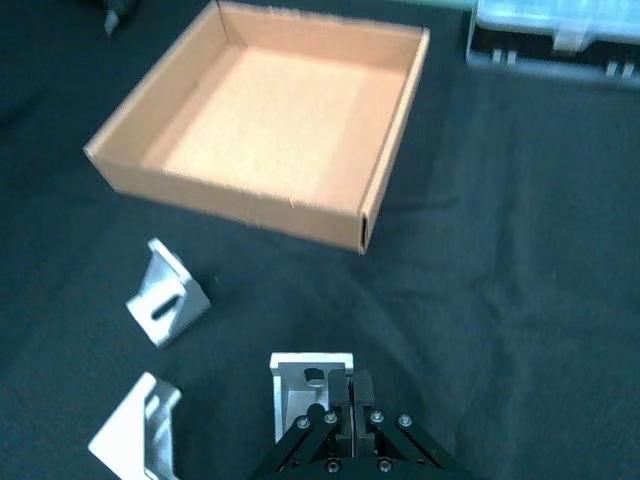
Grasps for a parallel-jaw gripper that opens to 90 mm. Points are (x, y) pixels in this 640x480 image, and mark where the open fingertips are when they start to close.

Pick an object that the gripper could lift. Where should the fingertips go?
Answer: [[141, 272], [192, 332]]

